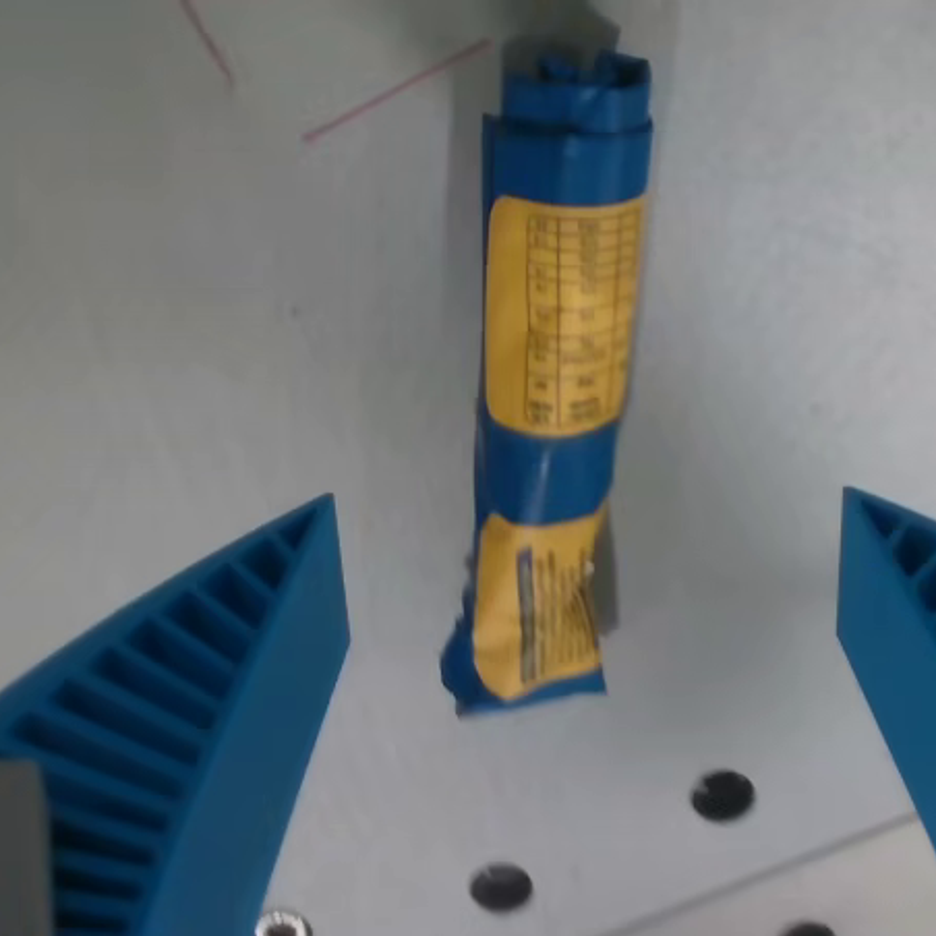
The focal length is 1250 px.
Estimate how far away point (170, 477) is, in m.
0.31
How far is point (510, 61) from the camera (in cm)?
26.8
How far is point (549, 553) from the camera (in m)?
0.28
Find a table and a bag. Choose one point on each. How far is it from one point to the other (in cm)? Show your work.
Table: pixel (864, 270), depth ≈ 29.1 cm
Bag: pixel (560, 373), depth ≈ 26.1 cm
Offset across the image ≈ 7.5 cm
Depth offset = 29.1 - 26.1 = 3.0 cm
Total distance = √(offset across the image² + depth offset²) = √(7.5² + 3.0²) = 8.1 cm
